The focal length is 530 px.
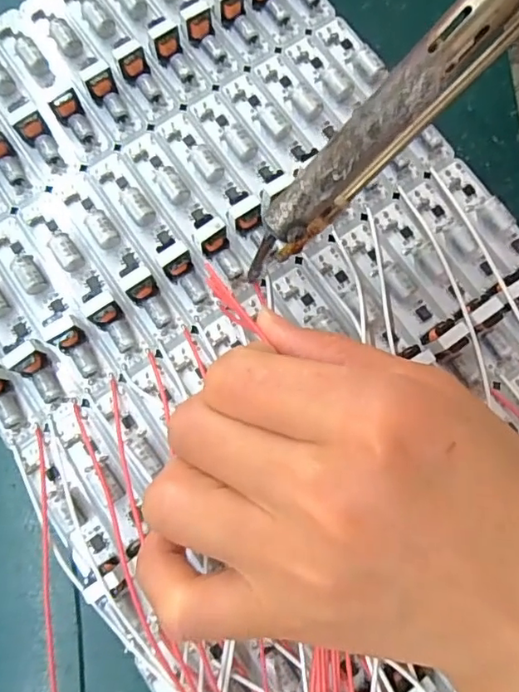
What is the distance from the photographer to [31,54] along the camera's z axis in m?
0.193

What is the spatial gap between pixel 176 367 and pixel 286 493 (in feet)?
0.245

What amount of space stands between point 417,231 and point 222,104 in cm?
8.9

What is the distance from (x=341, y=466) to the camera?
0.117 m

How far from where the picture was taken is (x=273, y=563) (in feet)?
0.410

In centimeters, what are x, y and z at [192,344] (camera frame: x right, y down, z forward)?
(-2.5, -0.2, 18.5)

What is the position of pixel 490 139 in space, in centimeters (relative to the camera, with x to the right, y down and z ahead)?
(8.9, -8.2, 20.8)

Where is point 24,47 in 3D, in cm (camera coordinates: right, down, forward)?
(-9.0, -11.5, 19.3)

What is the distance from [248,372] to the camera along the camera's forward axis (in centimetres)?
13.0

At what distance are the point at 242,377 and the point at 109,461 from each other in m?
0.073

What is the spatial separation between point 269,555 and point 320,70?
0.178 metres

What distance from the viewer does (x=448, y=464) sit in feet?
0.386

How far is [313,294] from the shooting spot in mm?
189

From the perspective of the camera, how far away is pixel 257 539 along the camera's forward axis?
0.126 meters

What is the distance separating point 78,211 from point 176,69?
6.8 cm

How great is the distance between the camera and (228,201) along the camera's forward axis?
0.639 feet

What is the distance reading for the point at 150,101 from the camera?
0.198 m

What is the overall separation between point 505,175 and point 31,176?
0.181 meters
